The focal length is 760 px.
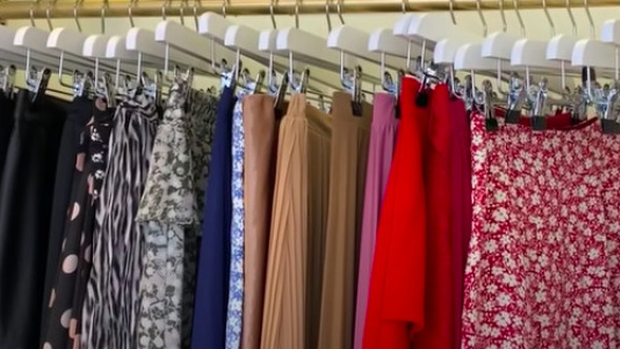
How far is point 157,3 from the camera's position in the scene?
1.42 meters

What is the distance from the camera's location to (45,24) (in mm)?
1762

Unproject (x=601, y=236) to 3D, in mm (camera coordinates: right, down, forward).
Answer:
(482, 102, 1254)

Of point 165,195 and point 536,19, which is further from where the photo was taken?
point 536,19

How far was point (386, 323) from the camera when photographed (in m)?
0.98

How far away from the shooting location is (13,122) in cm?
126

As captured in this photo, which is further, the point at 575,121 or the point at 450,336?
the point at 575,121

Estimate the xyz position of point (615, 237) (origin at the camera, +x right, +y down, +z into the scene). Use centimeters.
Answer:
(51, 11, 127)

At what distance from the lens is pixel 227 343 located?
3.51 feet

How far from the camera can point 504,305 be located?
39.6 inches

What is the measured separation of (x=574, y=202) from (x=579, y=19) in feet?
1.77

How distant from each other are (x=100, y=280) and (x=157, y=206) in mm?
156

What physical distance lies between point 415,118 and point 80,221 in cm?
52

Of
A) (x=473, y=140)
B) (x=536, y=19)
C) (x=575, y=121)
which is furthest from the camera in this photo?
(x=536, y=19)

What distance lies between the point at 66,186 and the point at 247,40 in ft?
1.19

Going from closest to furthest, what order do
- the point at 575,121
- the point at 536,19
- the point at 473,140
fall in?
1. the point at 473,140
2. the point at 575,121
3. the point at 536,19

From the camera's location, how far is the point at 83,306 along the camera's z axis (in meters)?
1.13

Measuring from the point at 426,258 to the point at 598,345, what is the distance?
1.40 ft

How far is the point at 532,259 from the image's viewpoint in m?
1.07

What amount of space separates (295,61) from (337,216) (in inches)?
12.8

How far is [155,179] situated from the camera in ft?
3.57

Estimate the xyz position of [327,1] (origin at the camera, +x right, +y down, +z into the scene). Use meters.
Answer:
(0.03, -0.30, 1.33)
